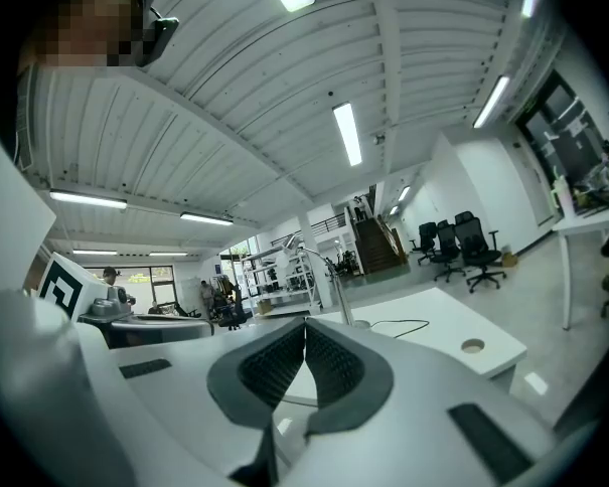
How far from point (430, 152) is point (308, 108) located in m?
3.210

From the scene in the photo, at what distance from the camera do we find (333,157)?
2.631 meters

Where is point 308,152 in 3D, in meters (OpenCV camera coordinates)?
(0.068, -1.548, 2.369)

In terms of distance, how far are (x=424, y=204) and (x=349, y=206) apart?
2.631 m

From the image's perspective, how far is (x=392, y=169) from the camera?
3.241m

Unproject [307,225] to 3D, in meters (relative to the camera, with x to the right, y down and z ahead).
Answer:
(0.082, -0.480, 4.117)

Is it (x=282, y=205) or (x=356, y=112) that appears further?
(x=282, y=205)

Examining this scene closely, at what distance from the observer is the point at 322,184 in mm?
3517

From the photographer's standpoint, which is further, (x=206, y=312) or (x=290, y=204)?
(x=206, y=312)

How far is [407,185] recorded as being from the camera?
408.3 cm

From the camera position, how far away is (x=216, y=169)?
2134 millimetres

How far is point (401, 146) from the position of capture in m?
2.518

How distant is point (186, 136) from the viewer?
4.530ft

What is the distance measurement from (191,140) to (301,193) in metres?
2.352

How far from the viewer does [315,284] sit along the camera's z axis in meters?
3.865

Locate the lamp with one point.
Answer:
(335, 282)

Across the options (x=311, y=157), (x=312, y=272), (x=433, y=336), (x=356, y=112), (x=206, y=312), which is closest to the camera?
(x=433, y=336)

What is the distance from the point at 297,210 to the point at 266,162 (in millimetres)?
2101
